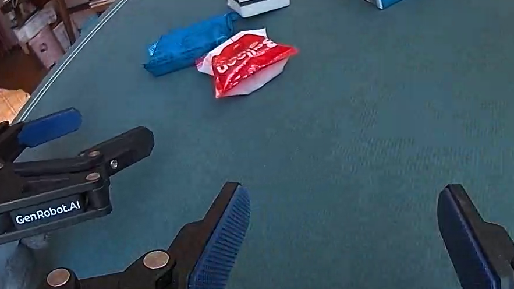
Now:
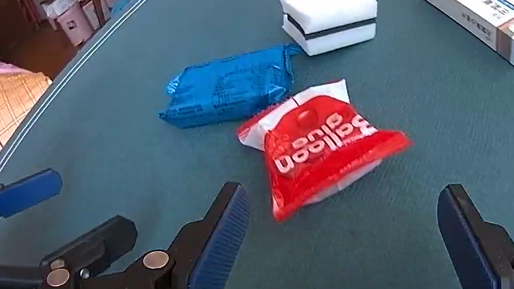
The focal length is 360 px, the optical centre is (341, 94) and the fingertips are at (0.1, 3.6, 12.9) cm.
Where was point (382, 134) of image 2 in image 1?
[281, 48]
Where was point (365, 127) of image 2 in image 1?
[270, 43]
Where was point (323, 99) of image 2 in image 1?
[249, 36]
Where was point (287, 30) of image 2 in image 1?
[229, 4]
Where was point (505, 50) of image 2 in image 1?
out of view
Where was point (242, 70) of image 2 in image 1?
[199, 30]
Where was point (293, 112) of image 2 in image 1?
[230, 45]
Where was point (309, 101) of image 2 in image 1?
[240, 38]
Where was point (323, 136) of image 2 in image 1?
[246, 52]
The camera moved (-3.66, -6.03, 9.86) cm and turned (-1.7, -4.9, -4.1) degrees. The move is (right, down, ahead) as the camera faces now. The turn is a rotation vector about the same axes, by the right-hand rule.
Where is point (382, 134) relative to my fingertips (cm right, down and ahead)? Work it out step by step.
In image 1: (281, 48)
Lens distortion: small
Corrected for the turn = (281, 48) rotated by (1.7, 4.9, 4.1) degrees = (316, 35)
Shift in y = 35 - 134 = -99 px
Pixels from centre = 35 - 94 = -59 px
Depth = (focal length · move down - pixels from centre · move ahead) / shift = (360 · (-6.03) - (-59) · 9.86) / (-99) = (-2170.8 - (-581.74)) / (-99) = -1589.06 / (-99) = 16.1 cm
Right of the camera = (x - centre x) · depth / focal length = (382 - 341) · 16.1 / 360 = 1.8 cm
Down from the camera = (y - centre y) · depth / focal length = (134 - 94) · 16.1 / 360 = 1.8 cm
From the fingertips = (right, down, depth) - fingertips = (1.8, 1.8, 16.1) - (0.1, 3.6, 12.9) = (1.7, -1.8, 3.2) cm
If I closed now, would that point be between the fingertips? no
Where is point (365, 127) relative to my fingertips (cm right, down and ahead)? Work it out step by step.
In image 1: (270, 43)
Lens distortion: small
Corrected for the turn = (270, 43) rotated by (1.7, 4.9, 4.1) degrees = (305, 29)
Shift in y = 29 - 127 = -98 px
Pixels from centre = 29 - 94 = -65 px
Depth = (focal length · move down - pixels from centre · move ahead) / shift = (360 · (-6.03) - (-65) · 9.86) / (-98) = (-2170.8 - (-640.9)) / (-98) = -1529.9 / (-98) = 15.6 cm
Right of the camera = (x - centre x) · depth / focal length = (365 - 341) · 15.6 / 360 = 1.0 cm
Down from the camera = (y - centre y) · depth / focal length = (127 - 94) · 15.6 / 360 = 1.4 cm
From the fingertips = (right, down, depth) - fingertips = (1.0, 1.4, 15.6) - (0.1, 3.6, 12.9) = (0.9, -2.2, 2.7) cm
If I closed now, would that point be between the fingertips? no
